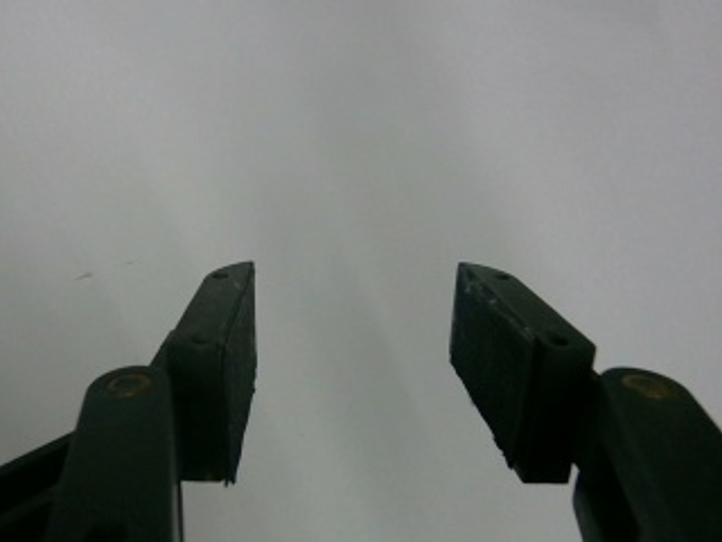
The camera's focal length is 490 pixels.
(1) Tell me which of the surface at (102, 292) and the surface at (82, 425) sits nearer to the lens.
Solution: the surface at (82, 425)
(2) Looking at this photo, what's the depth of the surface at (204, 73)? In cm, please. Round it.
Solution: 20 centimeters
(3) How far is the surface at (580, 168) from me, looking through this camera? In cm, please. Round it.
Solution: 26 centimeters
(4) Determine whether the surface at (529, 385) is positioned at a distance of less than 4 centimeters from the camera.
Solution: no
